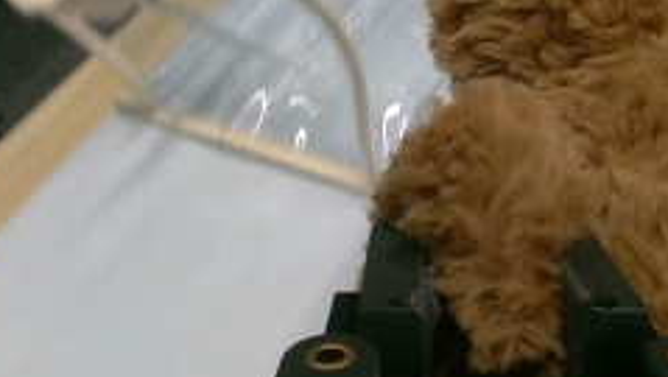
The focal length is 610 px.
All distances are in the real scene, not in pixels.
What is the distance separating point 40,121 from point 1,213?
0.082m

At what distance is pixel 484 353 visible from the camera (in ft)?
0.261

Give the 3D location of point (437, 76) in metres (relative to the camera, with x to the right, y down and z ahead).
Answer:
(0.064, -0.068, 0.368)

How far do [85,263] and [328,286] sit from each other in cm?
14.2

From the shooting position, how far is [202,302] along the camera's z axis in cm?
31.7

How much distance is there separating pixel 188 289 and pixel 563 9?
0.784 feet

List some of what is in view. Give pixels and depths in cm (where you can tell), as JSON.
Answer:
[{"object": "bag", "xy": [292, 20], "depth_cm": 43.6}, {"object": "bear", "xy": [610, 163]}]

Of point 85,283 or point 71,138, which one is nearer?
point 85,283

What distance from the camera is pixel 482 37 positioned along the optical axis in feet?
0.538

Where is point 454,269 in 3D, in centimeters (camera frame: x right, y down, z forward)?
(1.8, 1.2, 8.7)

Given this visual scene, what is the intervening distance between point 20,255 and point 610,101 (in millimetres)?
341

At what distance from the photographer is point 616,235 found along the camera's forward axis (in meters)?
0.103

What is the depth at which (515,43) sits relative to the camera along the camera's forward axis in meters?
0.159

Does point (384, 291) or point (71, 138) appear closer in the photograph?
point (384, 291)

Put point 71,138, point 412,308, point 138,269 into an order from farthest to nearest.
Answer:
point 71,138 > point 138,269 > point 412,308

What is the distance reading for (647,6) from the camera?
146 millimetres

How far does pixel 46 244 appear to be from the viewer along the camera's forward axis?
1.214ft

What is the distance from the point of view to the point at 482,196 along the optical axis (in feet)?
0.295
